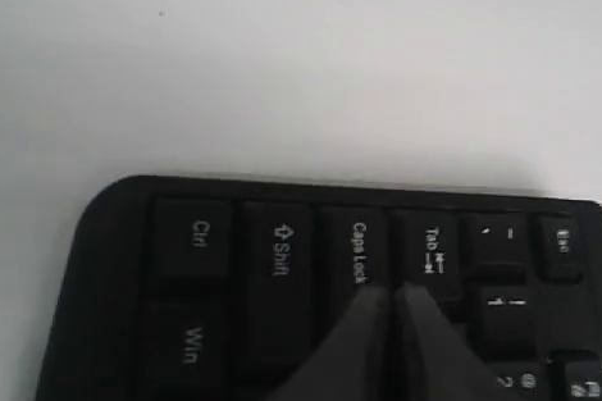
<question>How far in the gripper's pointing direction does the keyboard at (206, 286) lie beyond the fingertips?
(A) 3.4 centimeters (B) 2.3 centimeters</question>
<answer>B</answer>
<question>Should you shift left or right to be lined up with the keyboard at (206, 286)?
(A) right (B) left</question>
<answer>B</answer>
